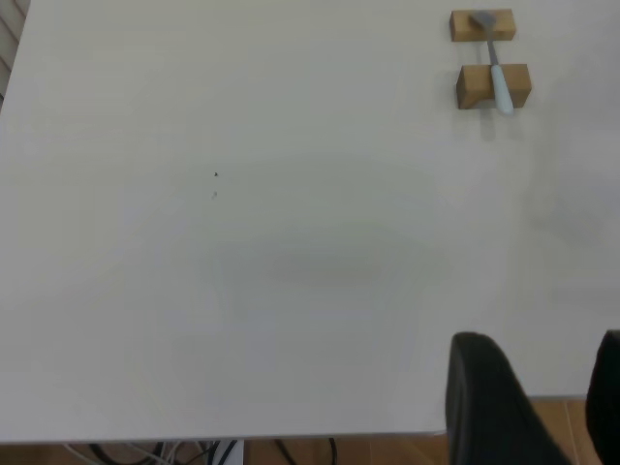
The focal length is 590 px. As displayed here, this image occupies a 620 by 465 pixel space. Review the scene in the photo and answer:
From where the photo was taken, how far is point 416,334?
1.535ft

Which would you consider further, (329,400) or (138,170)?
(138,170)

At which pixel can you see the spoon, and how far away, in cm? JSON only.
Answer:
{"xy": [496, 67], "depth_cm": 53.9}

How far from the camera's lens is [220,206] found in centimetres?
52.5

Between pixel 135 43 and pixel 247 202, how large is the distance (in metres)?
0.228

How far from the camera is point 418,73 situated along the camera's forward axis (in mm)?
586

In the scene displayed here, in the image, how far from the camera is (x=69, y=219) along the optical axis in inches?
20.63

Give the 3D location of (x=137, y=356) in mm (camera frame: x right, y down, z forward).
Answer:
(-140, 92, 467)

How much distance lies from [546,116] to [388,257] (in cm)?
20.9

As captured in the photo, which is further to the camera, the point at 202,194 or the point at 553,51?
the point at 553,51

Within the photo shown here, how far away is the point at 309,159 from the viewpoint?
0.545m

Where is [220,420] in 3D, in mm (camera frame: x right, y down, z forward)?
(-71, 135, 444)

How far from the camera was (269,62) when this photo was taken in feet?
1.962

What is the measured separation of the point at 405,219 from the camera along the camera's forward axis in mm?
514

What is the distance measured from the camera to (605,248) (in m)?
0.496

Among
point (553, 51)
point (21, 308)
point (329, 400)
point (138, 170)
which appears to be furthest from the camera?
point (553, 51)

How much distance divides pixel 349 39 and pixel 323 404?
1.206 ft

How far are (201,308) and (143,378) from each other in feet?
0.224
